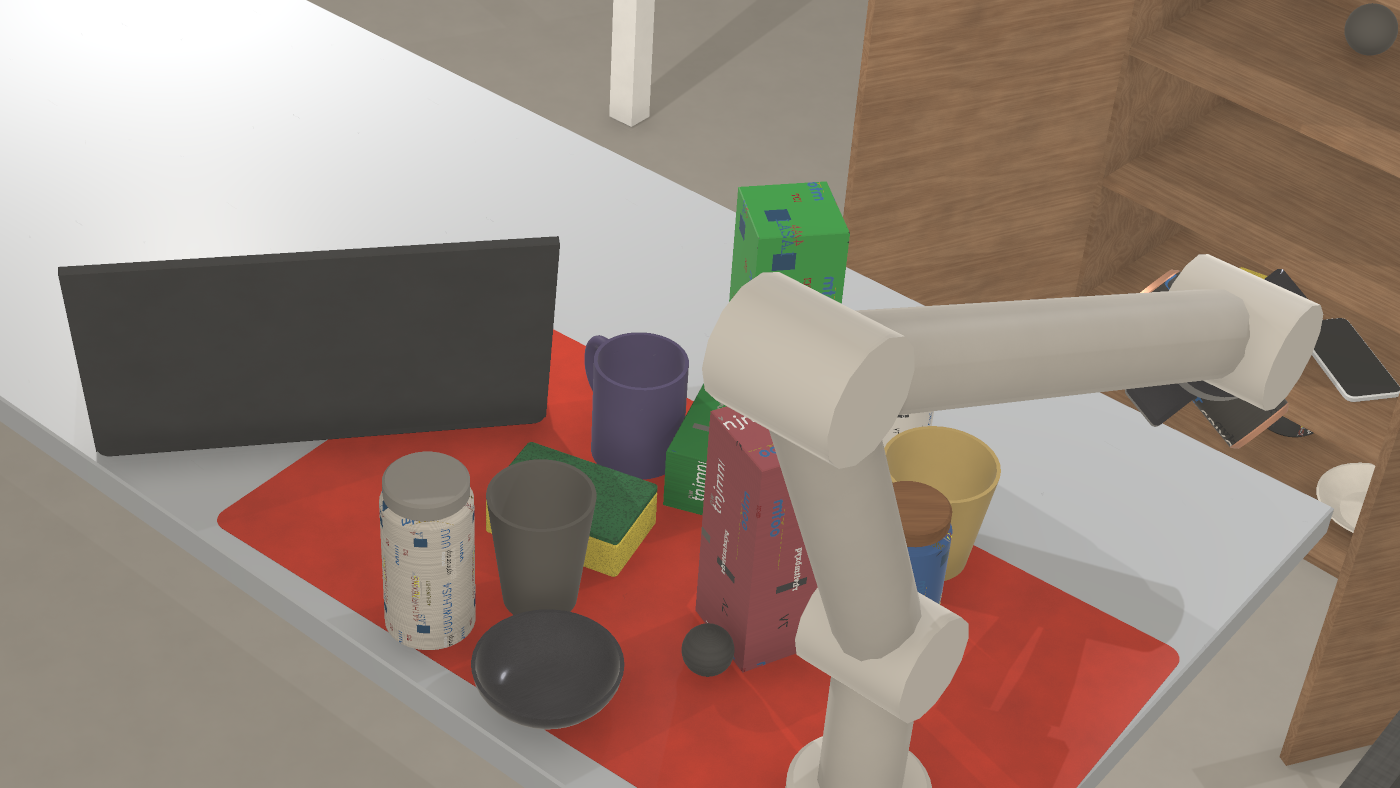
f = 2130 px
Prompt: What's the depth of the laptop near (313, 344) in this frame? Roughly is fine.
Response: It's about 1.6 m away.

Prompt: Is the mug near (635, 413) less than 2 m from the camera?
Response: yep

Prompt: Verify: the cup near (540, 554) has smaller depth from the camera than the point at (1391, 438).
Response: yep

Prompt: How far is the point at (490, 244) from me, looking through this camera? Roughly is fine.
Response: Maybe 1.5 m.

Prompt: What's the distance from my viewpoint to the jar near (428, 550)? Roughly is fine.
Response: 1.4 m from the camera.

Prompt: Which of the point at (849, 720) or the point at (580, 495) is the shorter distance from the camera?
Response: The point at (849, 720) is closest.

Prompt: The point at (253, 418) is how far from the camera? Roughly is fine.
Response: 1.7 m.

Prompt: What depth does the camera see the point at (507, 552) at? Roughly is fine.
Response: Depth: 1.5 m.

